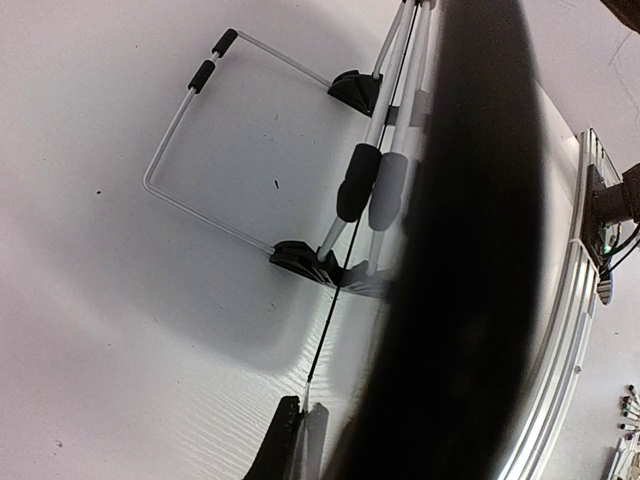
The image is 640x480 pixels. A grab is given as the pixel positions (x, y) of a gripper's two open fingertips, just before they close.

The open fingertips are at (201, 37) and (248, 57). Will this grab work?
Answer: Yes

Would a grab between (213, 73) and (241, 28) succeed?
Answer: No

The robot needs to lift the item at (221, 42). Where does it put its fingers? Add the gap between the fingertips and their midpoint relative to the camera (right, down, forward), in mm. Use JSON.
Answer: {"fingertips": [[207, 40], [240, 55]], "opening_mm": 32, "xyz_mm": [-73, -155, 249]}

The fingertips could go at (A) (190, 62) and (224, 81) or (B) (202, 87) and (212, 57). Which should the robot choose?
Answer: A

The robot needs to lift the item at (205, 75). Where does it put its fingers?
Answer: [[184, 72], [220, 88]]

